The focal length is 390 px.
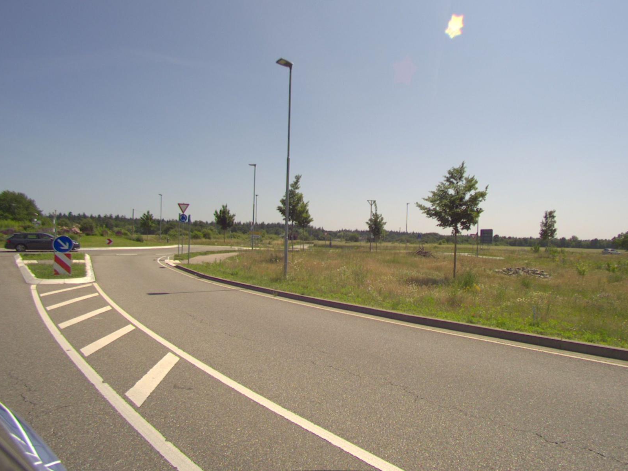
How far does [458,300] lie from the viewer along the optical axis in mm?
9648

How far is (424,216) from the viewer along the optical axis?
14500 mm

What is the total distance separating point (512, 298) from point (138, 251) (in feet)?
108

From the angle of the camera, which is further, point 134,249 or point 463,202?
point 134,249

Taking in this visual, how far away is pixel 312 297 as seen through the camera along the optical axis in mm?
11052

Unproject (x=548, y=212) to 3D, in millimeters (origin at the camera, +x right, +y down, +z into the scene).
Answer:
(30302, -2828, 49283)

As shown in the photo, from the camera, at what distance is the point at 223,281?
1581 centimetres

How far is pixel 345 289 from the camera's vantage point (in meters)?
11.9

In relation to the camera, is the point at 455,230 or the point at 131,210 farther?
the point at 131,210

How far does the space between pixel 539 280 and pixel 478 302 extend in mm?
9426

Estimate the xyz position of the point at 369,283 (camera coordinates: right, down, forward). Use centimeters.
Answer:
(191, 157, 1327)

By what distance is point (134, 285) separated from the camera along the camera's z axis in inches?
557

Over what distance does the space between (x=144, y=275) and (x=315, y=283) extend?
862 cm

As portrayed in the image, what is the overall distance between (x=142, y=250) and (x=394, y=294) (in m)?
32.7

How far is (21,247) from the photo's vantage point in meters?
30.2

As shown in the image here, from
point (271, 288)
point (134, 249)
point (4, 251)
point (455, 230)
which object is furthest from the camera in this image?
point (134, 249)

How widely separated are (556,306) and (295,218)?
1736 centimetres

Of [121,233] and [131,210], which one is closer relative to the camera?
[121,233]

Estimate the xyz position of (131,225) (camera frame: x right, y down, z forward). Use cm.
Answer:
(-3516, -193, 7733)

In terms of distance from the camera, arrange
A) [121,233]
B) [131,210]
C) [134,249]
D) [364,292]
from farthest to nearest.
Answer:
[131,210] > [121,233] > [134,249] > [364,292]

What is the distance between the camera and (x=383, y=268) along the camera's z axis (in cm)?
1793

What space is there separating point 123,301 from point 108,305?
0.88 metres

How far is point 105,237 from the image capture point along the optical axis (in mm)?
44098
